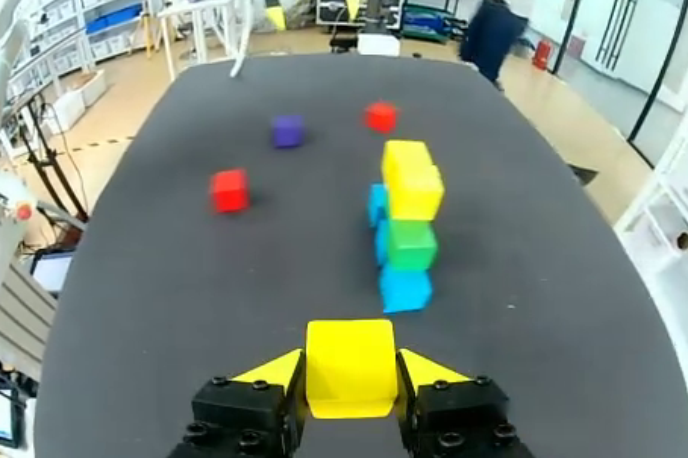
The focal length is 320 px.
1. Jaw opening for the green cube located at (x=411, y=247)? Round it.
3 cm.
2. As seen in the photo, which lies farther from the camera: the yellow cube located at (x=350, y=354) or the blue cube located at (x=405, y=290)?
The blue cube.
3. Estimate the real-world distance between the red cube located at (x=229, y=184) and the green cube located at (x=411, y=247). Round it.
19 cm.
